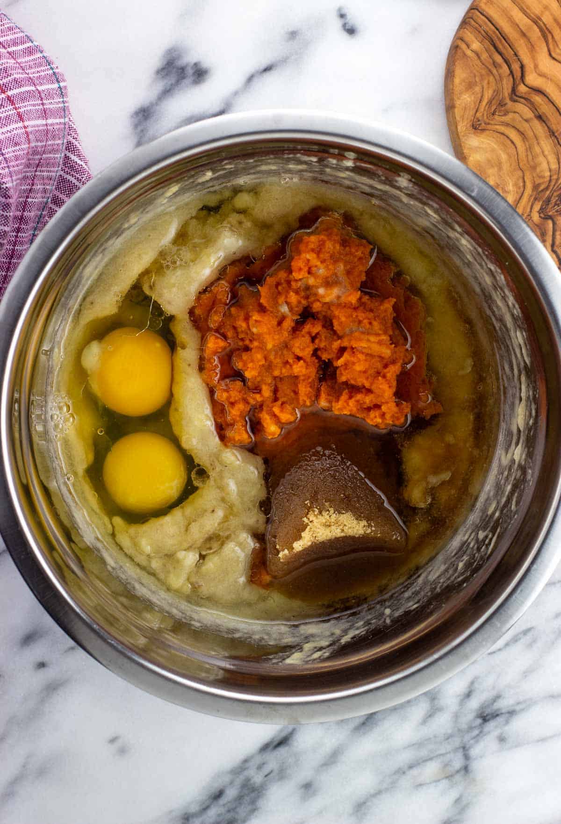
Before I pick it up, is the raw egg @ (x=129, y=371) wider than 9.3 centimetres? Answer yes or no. no
